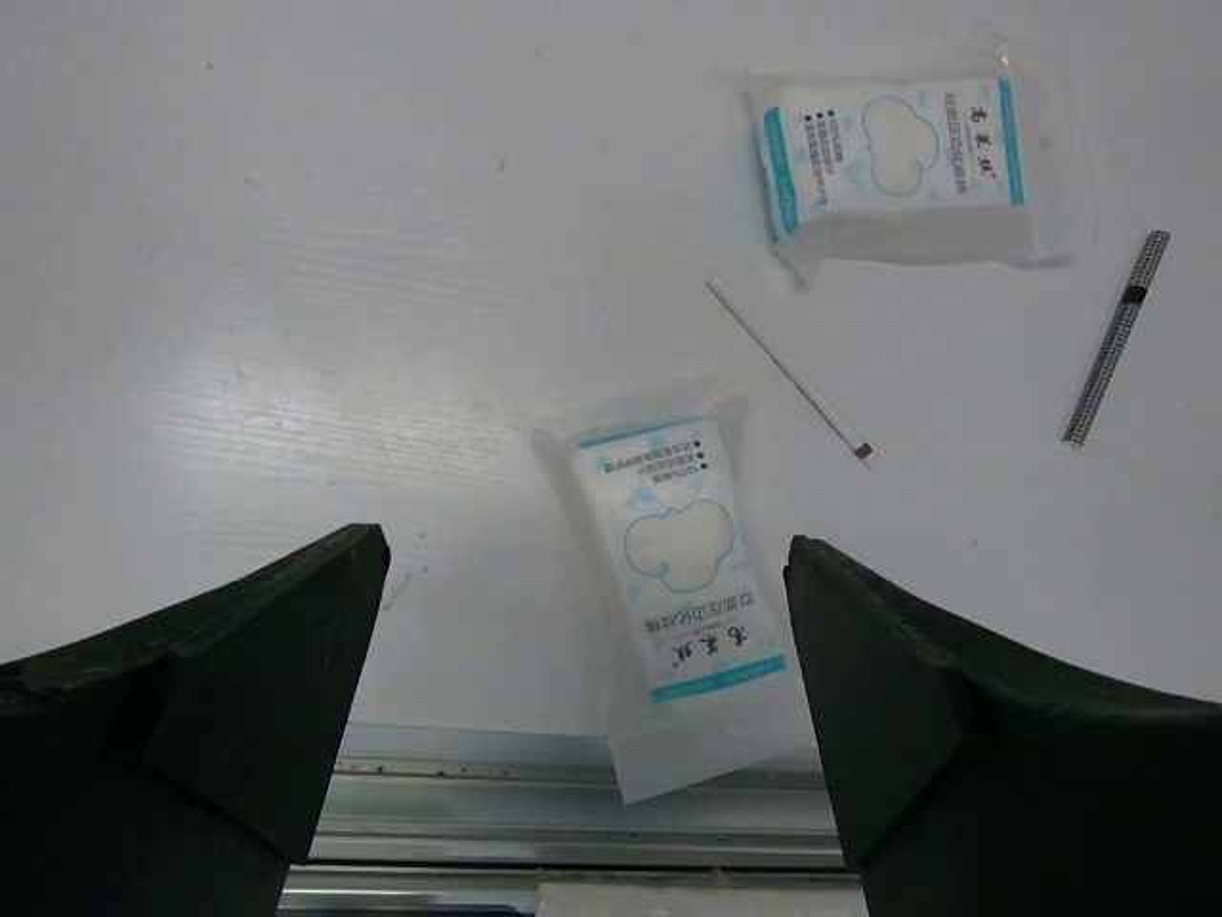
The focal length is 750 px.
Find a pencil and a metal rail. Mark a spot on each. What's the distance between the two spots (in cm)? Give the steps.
Pencil: pixel (1112, 339), depth ≈ 40.1 cm
Metal rail: pixel (575, 784), depth ≈ 36.6 cm
Offset across the image ≈ 36.5 cm
Depth offset = 40.1 - 36.6 = 3.5 cm
Straight-line distance = √(offset across the image² + depth offset²) = √(36.5² + 3.5²) = 36.7 cm
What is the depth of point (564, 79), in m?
0.37
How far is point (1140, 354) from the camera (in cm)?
40.5
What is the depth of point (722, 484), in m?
0.33
